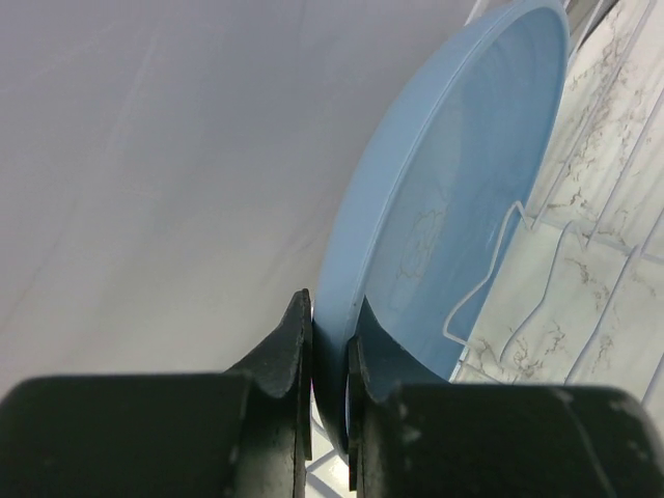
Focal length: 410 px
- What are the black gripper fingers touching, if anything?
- A light blue plate
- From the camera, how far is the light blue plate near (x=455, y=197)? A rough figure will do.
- 20 centimeters.
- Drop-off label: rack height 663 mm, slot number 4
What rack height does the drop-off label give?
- 663 mm
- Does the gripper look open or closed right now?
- Closed, pinching something between its fingers
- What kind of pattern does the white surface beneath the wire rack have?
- It has a marble-like pattern with grey-brown veins.
